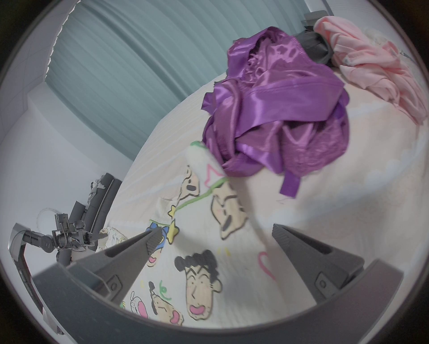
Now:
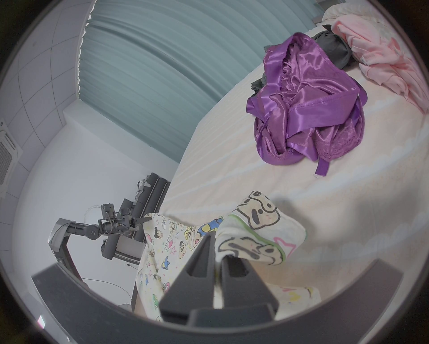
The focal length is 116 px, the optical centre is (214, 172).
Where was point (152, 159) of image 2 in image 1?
[108, 157]
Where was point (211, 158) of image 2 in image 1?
[157, 161]
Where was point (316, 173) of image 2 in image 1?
[281, 192]
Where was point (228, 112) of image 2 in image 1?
[187, 110]
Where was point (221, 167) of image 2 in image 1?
[164, 173]
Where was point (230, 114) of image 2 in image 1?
[188, 112]
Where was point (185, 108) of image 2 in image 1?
[148, 104]
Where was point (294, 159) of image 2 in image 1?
[247, 170]
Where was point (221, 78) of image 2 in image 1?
[189, 78]
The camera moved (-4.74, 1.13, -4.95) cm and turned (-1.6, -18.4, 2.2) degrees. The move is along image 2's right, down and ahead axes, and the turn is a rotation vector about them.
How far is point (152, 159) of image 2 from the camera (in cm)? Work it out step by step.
Same point in image 1: (108, 157)
Lens distortion: too large to triangulate
Depth ≈ 213.2 cm
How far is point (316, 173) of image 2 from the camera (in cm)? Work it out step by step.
Same point in image 1: (281, 192)
Lens distortion: too large to triangulate
Depth ≈ 11.8 cm
